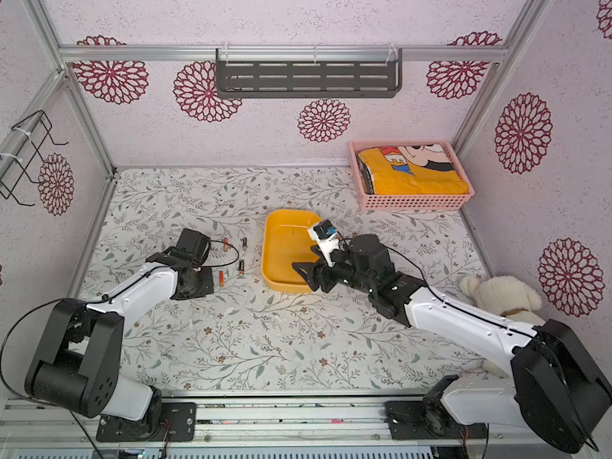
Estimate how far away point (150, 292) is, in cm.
56.8
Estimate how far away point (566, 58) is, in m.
0.80
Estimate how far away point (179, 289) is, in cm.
66.9
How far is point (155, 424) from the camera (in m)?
0.68
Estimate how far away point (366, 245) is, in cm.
65.8
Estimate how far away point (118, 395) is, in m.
0.55
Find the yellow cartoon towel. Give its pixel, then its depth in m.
(413, 169), 1.135 m
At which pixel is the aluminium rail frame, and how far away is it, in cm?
(169, 425), 74.8 cm
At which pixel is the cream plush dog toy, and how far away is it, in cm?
(512, 297), 85.1 cm
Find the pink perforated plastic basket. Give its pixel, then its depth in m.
(391, 175), 1.087 m
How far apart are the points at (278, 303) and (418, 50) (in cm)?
76.5
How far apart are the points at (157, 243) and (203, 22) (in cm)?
61.4
